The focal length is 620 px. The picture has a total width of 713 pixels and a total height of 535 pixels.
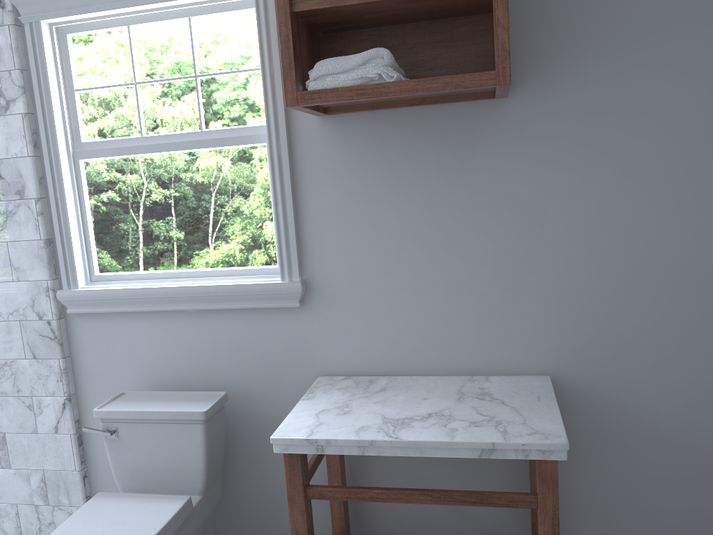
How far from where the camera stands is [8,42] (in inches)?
91.4

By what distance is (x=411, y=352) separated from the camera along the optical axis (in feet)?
7.32

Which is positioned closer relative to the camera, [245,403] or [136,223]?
[245,403]

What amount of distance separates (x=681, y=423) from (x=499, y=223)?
0.91 metres

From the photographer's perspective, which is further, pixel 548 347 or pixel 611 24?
pixel 548 347

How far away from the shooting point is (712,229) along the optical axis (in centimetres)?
196

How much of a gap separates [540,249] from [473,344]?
403 mm

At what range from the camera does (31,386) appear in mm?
4574

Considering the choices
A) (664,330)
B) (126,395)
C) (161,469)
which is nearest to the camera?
(664,330)

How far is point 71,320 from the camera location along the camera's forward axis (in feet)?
8.23

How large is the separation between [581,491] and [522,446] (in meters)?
0.73

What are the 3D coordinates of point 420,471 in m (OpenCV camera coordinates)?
(0.24, 0.76, 2.30)

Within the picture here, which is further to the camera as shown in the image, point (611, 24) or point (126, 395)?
point (126, 395)

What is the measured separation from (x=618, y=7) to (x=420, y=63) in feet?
2.06

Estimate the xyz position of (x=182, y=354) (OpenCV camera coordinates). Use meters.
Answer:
(-0.68, 0.34, 2.43)

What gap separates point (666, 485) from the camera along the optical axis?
2.12 metres

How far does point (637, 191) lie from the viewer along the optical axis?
1989 mm

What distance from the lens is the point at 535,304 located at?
2.11m

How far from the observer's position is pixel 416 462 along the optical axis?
7.54 feet

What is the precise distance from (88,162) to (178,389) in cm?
1294

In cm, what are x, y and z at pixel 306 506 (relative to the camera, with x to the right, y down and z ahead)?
(-15, 71, 184)

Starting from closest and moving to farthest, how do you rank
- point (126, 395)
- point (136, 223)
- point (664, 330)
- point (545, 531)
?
point (545, 531) → point (664, 330) → point (126, 395) → point (136, 223)

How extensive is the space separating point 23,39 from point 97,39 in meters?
13.4
